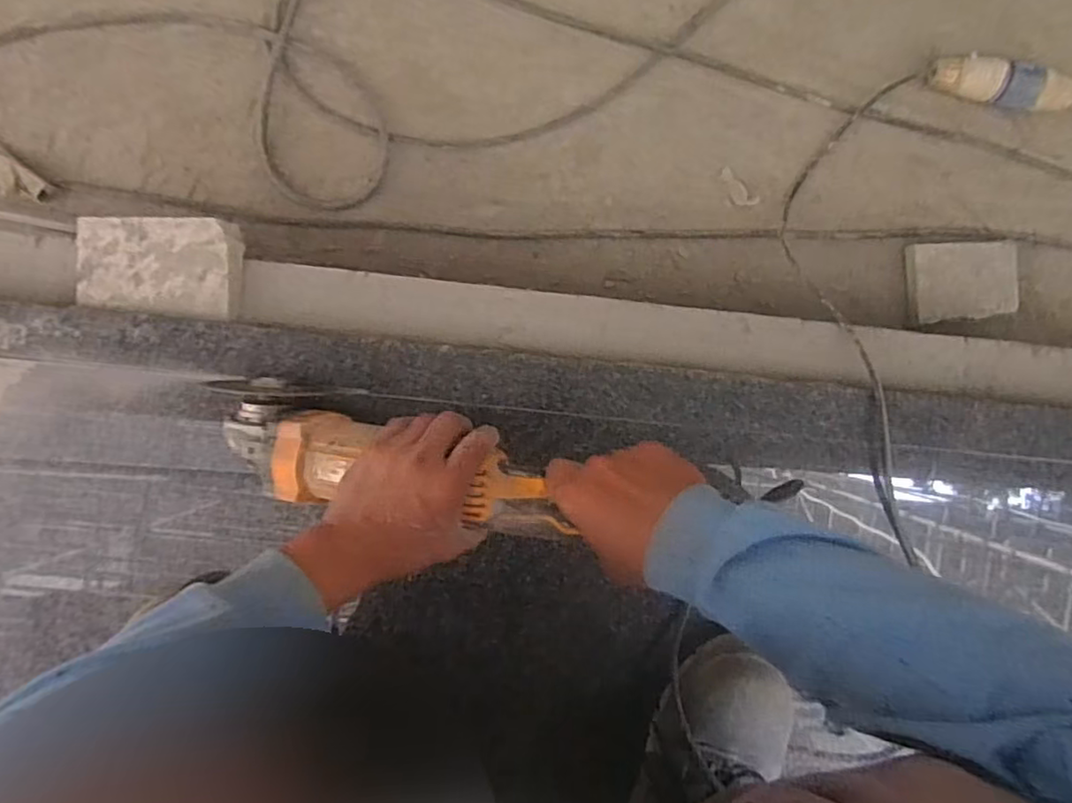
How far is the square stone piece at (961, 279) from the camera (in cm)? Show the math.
Edges: (905, 284), (1020, 284)
Real span ≈ 14.1 cm
Span in the image = 1020 - 905 = 115 px
Focal length ≈ 610 px
Depth = focal length · real span / span in the image = 610 · 14.1 / 115 = 74.8 cm
